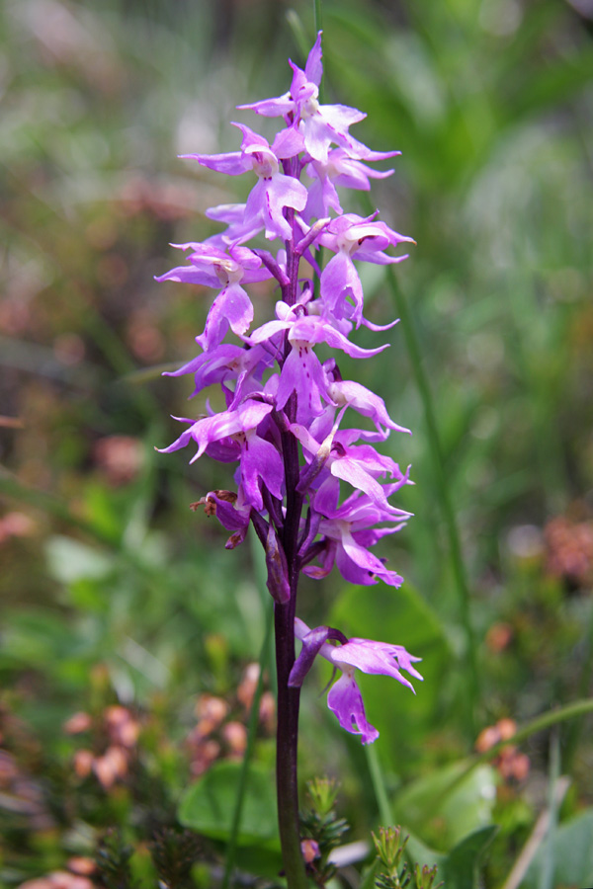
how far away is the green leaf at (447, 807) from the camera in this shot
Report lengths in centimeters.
The camera is 21.5 centimeters from the green leaf at (447, 807).
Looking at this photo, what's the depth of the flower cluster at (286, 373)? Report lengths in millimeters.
About 159 millimeters.
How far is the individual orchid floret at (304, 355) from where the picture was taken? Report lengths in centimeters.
The depth is 15.9 centimeters.
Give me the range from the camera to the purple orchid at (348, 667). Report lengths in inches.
6.5 inches from the camera.
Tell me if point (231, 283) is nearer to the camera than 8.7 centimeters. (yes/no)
no
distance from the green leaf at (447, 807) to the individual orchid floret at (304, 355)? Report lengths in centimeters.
10.9 centimeters or so.
